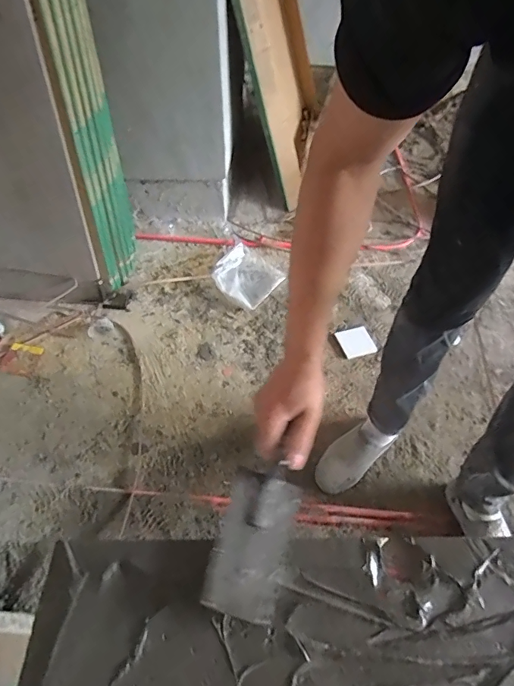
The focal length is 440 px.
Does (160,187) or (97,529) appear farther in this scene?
(160,187)

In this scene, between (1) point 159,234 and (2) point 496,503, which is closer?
(2) point 496,503

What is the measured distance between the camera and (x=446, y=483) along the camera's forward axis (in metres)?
1.103

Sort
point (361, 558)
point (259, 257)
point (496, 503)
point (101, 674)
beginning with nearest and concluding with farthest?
point (101, 674) < point (361, 558) < point (496, 503) < point (259, 257)

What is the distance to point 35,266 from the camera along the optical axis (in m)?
1.397

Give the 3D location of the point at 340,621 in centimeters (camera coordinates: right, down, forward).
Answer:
(9.3, 31.2, 49.7)

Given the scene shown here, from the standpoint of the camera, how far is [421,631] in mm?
496

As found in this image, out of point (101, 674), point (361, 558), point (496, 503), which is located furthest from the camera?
point (496, 503)

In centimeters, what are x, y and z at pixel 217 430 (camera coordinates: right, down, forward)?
(-10.3, 23.1, 117.0)

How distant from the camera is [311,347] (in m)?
0.590

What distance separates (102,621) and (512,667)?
0.449 metres

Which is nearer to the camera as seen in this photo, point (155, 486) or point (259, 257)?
point (155, 486)

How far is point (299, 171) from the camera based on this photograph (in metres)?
2.255

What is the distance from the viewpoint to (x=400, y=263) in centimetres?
167.0

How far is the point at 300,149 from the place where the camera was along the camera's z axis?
2288 mm

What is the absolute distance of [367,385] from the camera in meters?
1.279

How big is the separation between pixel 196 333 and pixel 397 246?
94.3 centimetres

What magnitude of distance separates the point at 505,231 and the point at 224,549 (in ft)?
2.077

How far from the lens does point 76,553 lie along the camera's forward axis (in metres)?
0.535

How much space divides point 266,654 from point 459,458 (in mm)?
850

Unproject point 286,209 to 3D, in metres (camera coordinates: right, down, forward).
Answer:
(0.126, -0.560, 1.870)

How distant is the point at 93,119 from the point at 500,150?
3.336ft

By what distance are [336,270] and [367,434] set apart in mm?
619
